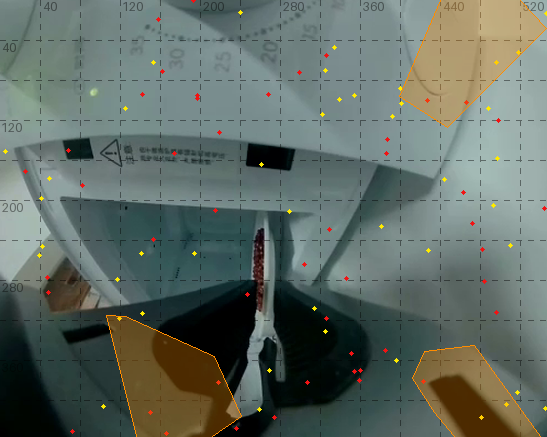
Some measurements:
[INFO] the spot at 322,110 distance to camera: 0.038 meters
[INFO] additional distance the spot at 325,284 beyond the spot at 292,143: 0.115 meters
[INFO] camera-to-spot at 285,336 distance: 0.093 meters
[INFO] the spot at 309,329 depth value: 0.071 meters
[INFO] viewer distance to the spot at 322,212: 0.104 meters
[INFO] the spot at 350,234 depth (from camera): 0.124 meters
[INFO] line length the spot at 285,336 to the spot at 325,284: 0.079 meters
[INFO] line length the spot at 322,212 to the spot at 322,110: 0.073 meters
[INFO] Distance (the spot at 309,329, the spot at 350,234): 0.079 meters
